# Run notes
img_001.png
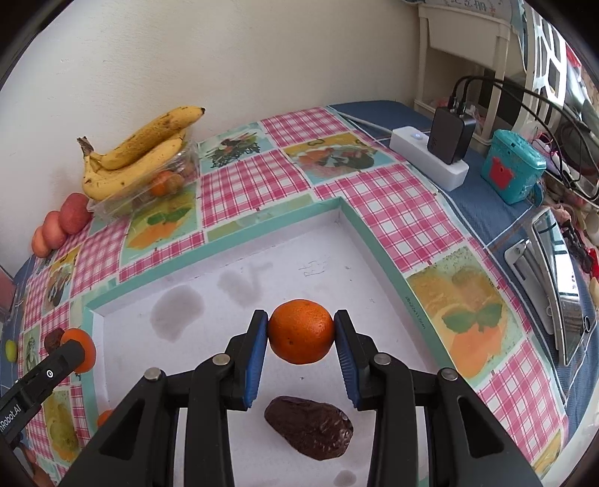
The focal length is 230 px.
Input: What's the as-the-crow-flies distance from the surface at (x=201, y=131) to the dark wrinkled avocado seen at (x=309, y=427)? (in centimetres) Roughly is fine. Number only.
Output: 46
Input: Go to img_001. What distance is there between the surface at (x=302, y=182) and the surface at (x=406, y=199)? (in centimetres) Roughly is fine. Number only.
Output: 11
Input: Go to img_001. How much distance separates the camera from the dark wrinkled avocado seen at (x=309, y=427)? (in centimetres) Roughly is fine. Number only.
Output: 10
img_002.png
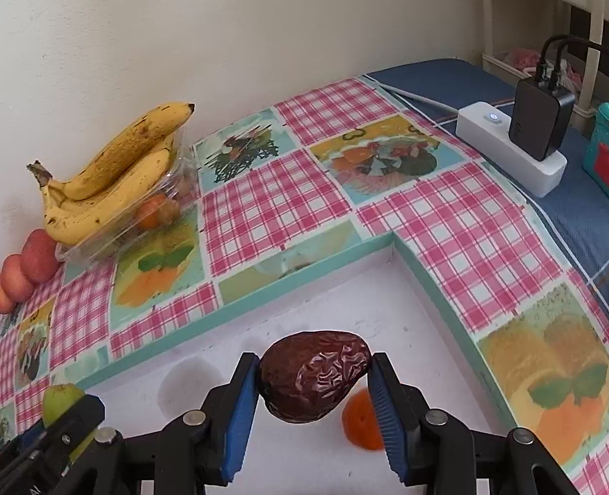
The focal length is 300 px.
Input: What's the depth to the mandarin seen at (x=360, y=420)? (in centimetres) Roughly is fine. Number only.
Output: 13
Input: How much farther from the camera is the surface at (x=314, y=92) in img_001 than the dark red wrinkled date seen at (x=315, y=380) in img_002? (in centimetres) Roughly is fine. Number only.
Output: 27
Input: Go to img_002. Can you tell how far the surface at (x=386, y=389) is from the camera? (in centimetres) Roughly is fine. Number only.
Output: 8
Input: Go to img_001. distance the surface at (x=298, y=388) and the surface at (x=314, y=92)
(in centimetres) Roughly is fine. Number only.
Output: 47
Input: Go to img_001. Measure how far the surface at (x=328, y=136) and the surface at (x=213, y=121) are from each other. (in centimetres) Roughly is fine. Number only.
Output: 22
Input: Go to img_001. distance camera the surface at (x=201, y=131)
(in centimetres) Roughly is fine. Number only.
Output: 35
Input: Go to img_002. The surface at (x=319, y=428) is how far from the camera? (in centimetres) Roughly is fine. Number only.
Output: 15
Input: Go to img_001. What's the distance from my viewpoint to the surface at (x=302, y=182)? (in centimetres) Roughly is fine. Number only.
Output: 24
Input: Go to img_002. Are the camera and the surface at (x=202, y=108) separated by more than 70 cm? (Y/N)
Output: N.
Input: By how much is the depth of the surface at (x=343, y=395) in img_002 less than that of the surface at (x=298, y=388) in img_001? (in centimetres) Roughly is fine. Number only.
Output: 4
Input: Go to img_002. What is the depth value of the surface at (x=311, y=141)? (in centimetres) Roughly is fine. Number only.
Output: 32
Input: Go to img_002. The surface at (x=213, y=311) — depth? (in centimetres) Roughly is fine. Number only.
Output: 19
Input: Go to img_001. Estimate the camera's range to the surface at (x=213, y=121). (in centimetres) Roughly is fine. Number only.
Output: 35
